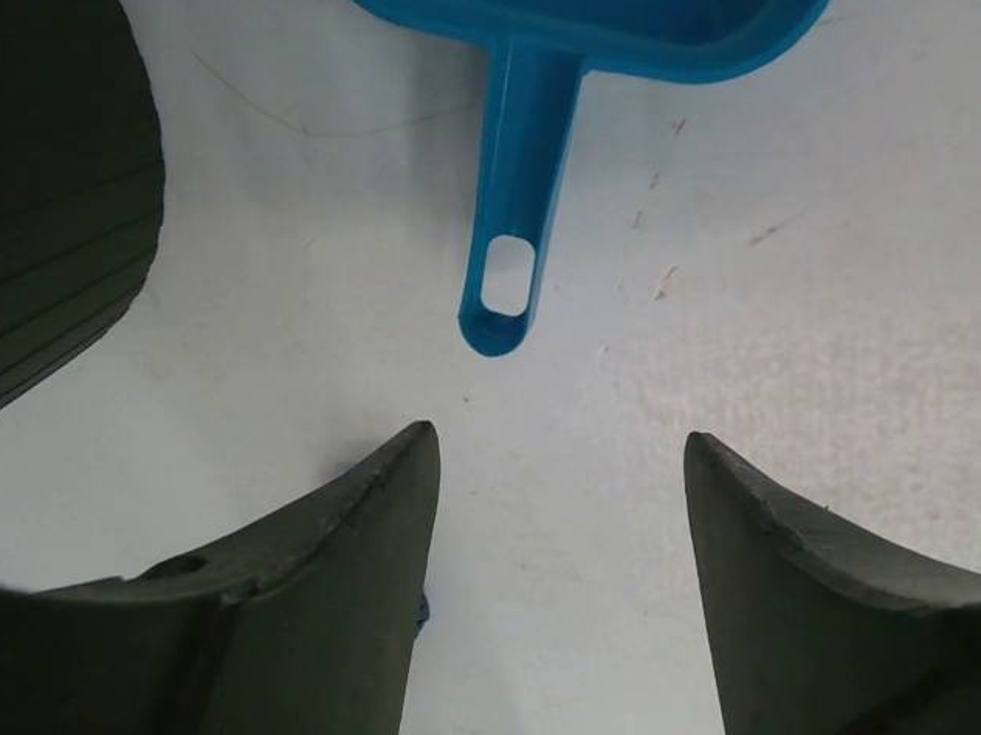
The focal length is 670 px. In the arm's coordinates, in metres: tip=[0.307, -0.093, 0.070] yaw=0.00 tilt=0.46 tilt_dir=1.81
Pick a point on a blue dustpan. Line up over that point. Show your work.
Blue dustpan: pixel (673, 36)
Going straight down, the gripper lands at: (581, 341)
Offset right in the image ≈ 0.023 m
Offset up in the image ≈ 0.083 m
Image right, in the arm's axes = (cos(yaw), sin(yaw)) = (cos(0.00), sin(0.00)) = (1.000, 0.000)
Image up, in the arm's axes = (-sin(yaw), cos(yaw)) = (0.000, 1.000)
Move = offset right × image right + offset up × image up = 0.023 × (1.000, 0.000) + 0.083 × (0.000, 1.000) = (0.023, 0.083) m
Target = tip + move = (0.307, -0.093) + (0.023, 0.083) = (0.330, -0.010) m
Distance to move = √(0.023² + 0.083²) = 0.086 m
Lined up to begin with (within 0.02 m)? 0.086 ≥ 0.02, so no
